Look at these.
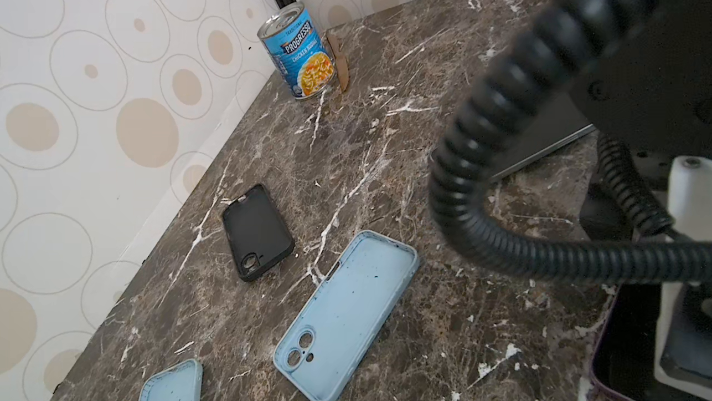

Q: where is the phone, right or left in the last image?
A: Right.
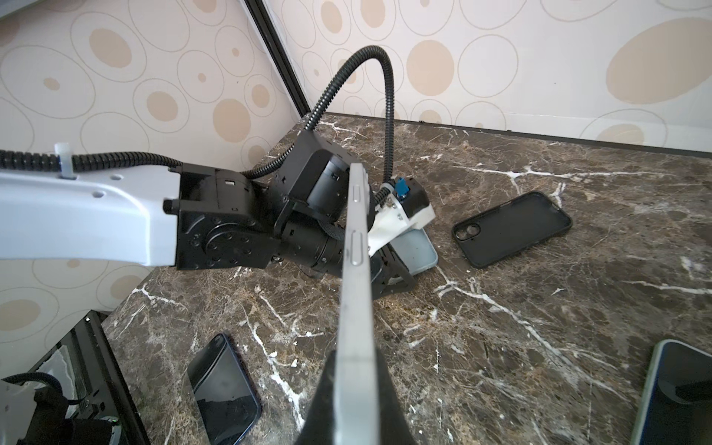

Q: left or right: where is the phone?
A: Left.
